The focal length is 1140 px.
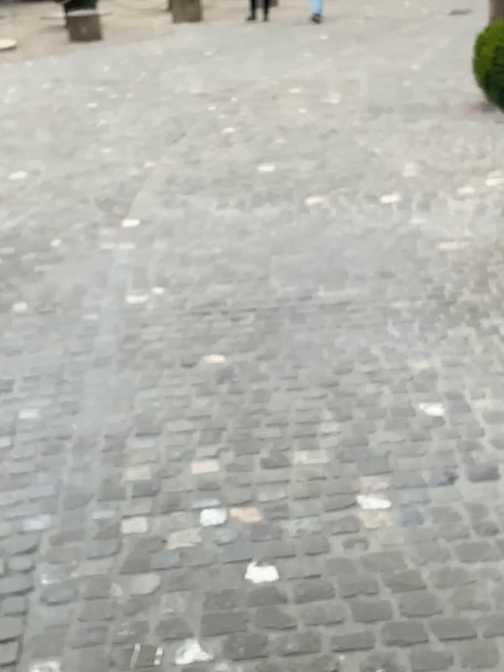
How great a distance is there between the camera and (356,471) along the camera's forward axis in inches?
138

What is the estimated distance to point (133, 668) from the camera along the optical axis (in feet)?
8.64

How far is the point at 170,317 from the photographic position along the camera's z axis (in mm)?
4967

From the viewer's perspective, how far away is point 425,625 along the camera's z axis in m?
2.70

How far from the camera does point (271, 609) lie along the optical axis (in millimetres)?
2819

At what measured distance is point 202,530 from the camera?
3230 mm

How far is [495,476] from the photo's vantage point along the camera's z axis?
339cm

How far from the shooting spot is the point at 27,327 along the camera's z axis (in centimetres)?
496

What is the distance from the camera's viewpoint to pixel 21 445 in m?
3.85
